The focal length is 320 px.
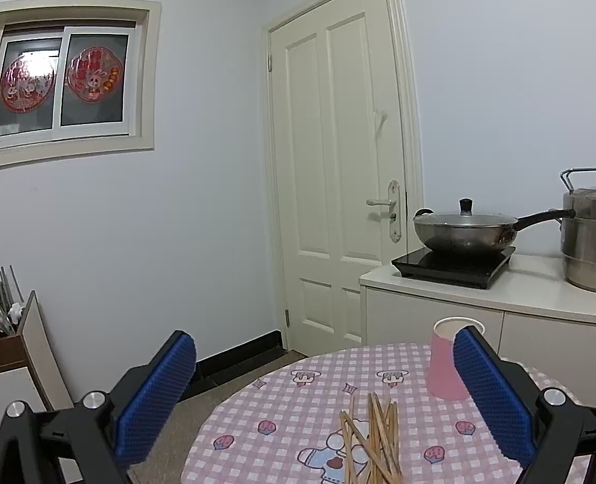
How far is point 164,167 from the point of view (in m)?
1.52

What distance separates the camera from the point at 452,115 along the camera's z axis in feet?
3.39

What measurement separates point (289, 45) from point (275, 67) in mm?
164

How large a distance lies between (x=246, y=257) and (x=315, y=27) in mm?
1351

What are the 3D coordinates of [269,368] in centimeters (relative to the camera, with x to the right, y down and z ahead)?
(-18.1, 75.0, 183.0)

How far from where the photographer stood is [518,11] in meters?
0.72

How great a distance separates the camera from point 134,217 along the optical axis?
1439mm

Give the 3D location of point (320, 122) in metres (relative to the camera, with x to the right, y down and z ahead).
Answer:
(0.105, -0.594, 1.531)

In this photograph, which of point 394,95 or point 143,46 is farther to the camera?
point 143,46

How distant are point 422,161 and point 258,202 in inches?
40.29

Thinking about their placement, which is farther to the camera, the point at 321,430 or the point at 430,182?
the point at 430,182

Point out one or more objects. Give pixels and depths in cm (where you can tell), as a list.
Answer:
- pink cylindrical holder (446, 362)
- closed door (339, 179): 150.4 cm
- pink checked cloth (271, 446): 36.6 cm

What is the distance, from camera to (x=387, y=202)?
129.7 cm

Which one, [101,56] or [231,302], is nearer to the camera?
[101,56]

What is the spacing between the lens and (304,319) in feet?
6.16

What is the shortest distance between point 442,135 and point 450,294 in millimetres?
691

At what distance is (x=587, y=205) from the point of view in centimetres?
52.4

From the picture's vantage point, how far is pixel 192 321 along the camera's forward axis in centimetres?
168.2
